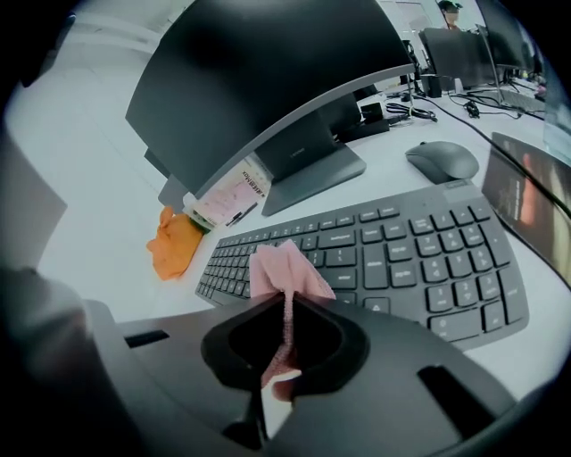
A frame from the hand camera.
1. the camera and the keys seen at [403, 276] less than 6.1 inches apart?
Yes.
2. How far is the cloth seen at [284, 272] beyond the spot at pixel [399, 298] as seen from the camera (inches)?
1.5 inches.
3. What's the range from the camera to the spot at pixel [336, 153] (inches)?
10.3 inches.
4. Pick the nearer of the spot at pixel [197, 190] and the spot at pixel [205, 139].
The spot at pixel [205, 139].
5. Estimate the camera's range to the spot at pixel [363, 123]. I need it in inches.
10.1 inches.
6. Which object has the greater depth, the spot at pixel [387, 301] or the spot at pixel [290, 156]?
The spot at pixel [290, 156].
